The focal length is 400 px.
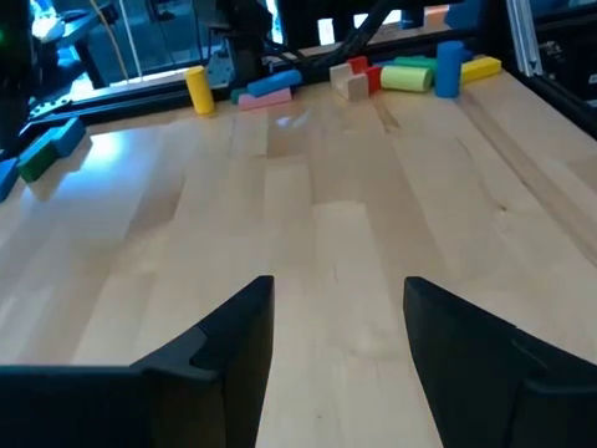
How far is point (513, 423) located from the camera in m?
0.061

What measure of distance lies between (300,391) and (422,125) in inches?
13.13

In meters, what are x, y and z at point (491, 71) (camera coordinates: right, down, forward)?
(0.249, -0.197, 0.522)

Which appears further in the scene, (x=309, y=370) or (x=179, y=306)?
(x=179, y=306)

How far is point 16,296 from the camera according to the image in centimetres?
34.4

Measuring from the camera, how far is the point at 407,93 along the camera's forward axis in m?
0.525

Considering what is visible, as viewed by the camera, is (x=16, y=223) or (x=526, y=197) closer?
(x=526, y=197)

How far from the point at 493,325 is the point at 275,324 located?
0.710 feet

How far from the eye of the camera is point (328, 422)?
223 mm

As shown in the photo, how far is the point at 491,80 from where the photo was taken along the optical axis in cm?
51.7

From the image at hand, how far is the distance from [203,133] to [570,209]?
0.416 metres

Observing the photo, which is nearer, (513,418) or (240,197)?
(513,418)

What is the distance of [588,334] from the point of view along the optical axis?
238 millimetres

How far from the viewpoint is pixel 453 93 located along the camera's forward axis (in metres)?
0.493

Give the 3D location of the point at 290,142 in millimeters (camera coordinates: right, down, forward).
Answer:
(-10, -96, 476)

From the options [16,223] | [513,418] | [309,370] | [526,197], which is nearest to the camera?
[513,418]

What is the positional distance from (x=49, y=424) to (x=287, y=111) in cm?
53.1

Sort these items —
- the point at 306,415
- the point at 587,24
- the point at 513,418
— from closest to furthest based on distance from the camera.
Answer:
the point at 513,418 < the point at 306,415 < the point at 587,24

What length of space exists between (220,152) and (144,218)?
13.0cm

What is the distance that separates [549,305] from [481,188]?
129mm

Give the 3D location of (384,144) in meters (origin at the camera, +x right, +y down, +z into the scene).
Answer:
(0.093, -0.085, 0.437)

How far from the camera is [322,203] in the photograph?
37.7 centimetres

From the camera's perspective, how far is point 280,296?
298 millimetres
